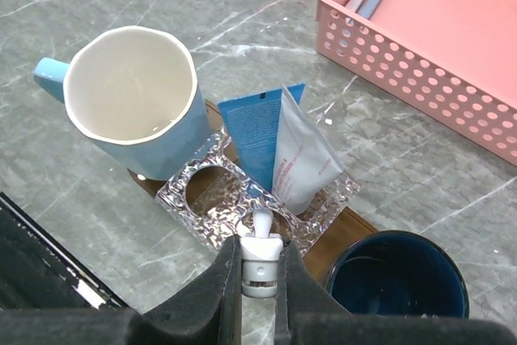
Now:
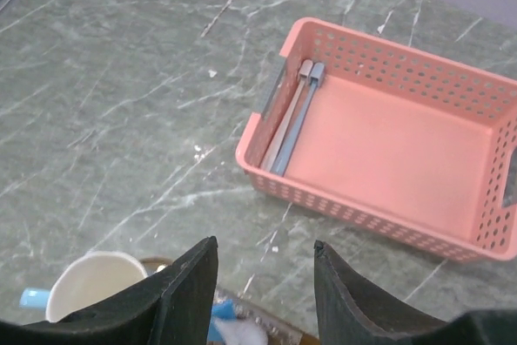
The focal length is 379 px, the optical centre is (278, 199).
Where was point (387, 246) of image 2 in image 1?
[458, 145]
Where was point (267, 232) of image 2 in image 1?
[323, 101]
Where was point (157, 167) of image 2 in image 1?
[209, 9]
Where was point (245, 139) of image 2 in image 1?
out of view
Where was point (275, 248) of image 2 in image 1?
[329, 121]
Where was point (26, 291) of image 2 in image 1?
[44, 59]
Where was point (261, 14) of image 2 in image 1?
out of view
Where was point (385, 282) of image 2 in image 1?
[448, 183]
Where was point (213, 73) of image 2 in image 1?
out of view
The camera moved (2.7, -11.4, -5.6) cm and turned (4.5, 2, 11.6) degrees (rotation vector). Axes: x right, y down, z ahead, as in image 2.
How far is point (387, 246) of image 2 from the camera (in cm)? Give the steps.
In image 1: (458, 145)
Lens distortion: small
Corrected for the turn = (458, 145) rotated by (-4.5, -2, -11.6) degrees = (429, 143)
Disparity in y = 143 − 246 = -103 px
Pixels from centre = 143 − 199 = -56 px
Depth = (focal length × move down − pixels from centre × move ahead) ÷ disparity = (379 × (-11.4) − (-56) × (-5.6)) ÷ (-103) = (-4320.6 − 313.6) ÷ (-103) = -4634.2 ÷ (-103) = 45.0 cm
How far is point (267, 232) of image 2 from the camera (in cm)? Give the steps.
In image 1: (323, 101)
Lens distortion: small
Corrected for the turn = (323, 101) rotated by (-4.5, -2, -11.6) degrees = (292, 127)
Disparity in y = 127 − 232 = -105 px
Pixels from centre = 127 − 199 = -72 px
Depth = (focal length × move down − pixels from centre × move ahead) ÷ disparity = (379 × (-11.4) − (-72) × (-5.6)) ÷ (-105) = (-4320.6 − 403.2) ÷ (-105) = -4723.8 ÷ (-105) = 45.0 cm
